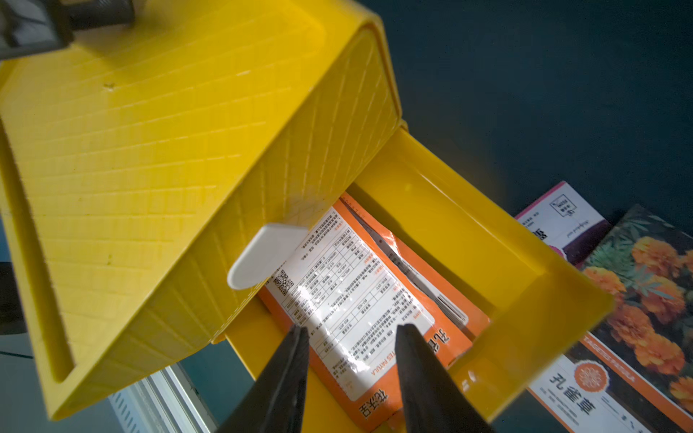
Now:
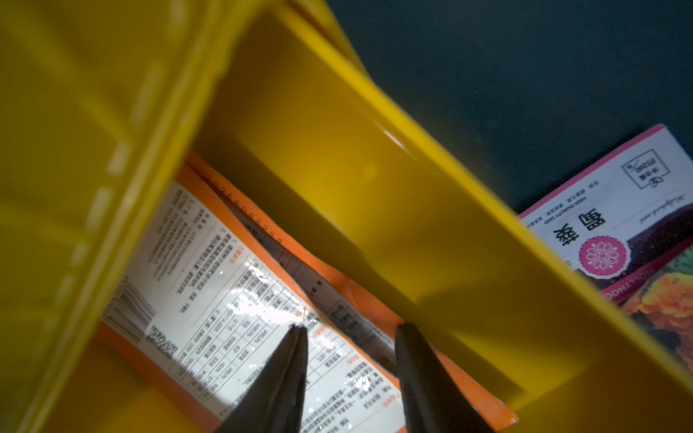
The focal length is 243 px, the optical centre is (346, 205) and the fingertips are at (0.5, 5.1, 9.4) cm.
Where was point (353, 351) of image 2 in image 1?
[397, 281]
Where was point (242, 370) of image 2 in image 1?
[331, 296]
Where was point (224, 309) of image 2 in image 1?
[327, 256]
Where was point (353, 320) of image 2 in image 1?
[398, 261]
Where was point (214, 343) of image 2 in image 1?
[317, 278]
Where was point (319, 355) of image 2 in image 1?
[377, 285]
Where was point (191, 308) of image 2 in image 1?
[308, 256]
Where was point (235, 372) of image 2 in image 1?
[326, 299]
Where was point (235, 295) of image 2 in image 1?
[335, 248]
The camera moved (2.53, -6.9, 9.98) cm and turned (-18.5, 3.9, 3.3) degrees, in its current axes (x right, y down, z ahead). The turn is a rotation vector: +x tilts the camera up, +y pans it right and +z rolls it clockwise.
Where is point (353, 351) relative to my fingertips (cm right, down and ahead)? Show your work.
Same point in image 1: (397, 281)
Lens distortion: small
Without the rotation = (397, 281) rotated by (18.5, -3.9, -3.3) degrees = (380, 197)
Shift in y = 197 - 351 = -154 px
Pixels from centre = 197 - 205 = -8 px
Depth = (focal length × move down - pixels from centre × move ahead) / shift = (243 × (-6.9) - (-8) × 9.98) / (-154) = (-1676.7 - (-79.84)) / (-154) = -1596.86 / (-154) = 10.4 cm
Right of the camera ≈ 0.3 cm
Down from the camera ≈ 5.8 cm
Offset = (right, down, depth) - fingertips = (0.3, 5.8, 10.4) - (0.5, 5.1, 9.4) = (-0.2, 0.7, 1.0) cm
Between the fingers? maybe
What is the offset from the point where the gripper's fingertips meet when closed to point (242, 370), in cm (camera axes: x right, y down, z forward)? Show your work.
Same point in image 1: (331, 296)
Lens distortion: small
Without the rotation = (331, 296) rotated by (18.5, -3.9, -3.3) degrees = (318, 215)
Shift in y = 215 - 370 = -155 px
Pixels from centre = 215 - 205 = 10 px
Depth = (focal length × move down - pixels from centre × move ahead) / shift = (243 × (-6.9) - 10 × 9.98) / (-155) = (-1676.7 - 99.8) / (-155) = -1776.5 / (-155) = 11.5 cm
Right of the camera ≈ -5.0 cm
Down from the camera ≈ 7.3 cm
Offset = (right, down, depth) - fingertips = (-5.0, 7.3, 11.5) - (0.5, 5.1, 9.4) = (-5.5, 2.2, 2.1) cm
Between the fingers? no
